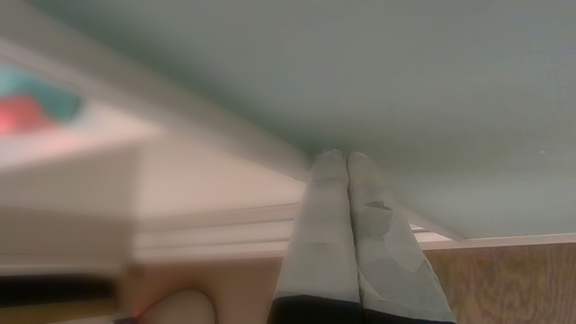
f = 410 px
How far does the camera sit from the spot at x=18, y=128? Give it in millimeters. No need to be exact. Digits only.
382
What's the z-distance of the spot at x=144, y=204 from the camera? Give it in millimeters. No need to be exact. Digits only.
1029
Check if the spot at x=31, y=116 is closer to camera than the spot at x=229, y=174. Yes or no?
Yes.
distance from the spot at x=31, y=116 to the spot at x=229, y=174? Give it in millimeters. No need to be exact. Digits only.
559
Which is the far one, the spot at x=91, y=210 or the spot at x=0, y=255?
spot at x=91, y=210
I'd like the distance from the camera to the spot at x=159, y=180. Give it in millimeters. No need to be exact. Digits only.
1024
